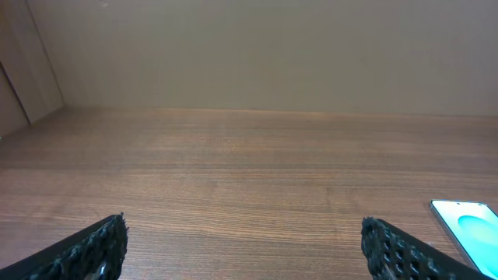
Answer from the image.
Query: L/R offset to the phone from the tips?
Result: right 27.6 centimeters
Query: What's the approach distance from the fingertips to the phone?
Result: about 16.9 centimeters
